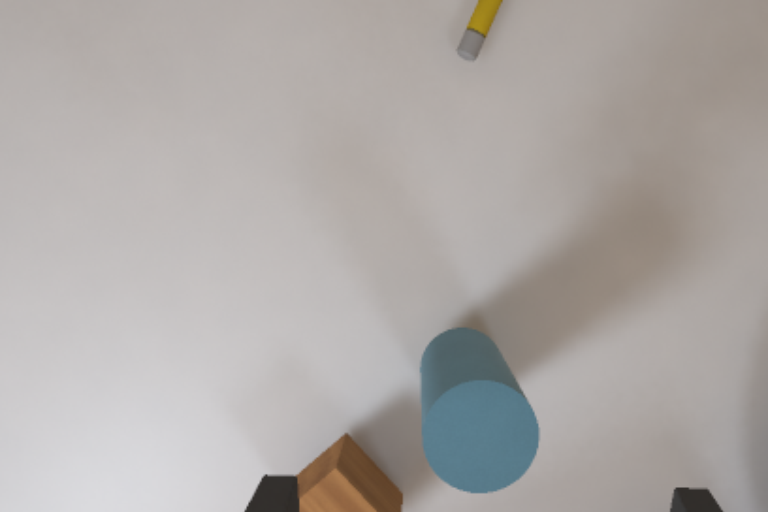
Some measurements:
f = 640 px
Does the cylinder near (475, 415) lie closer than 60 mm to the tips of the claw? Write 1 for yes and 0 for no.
1
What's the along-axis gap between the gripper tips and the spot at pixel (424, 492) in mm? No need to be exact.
85 mm
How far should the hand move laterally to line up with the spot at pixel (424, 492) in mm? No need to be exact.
18 mm to the left
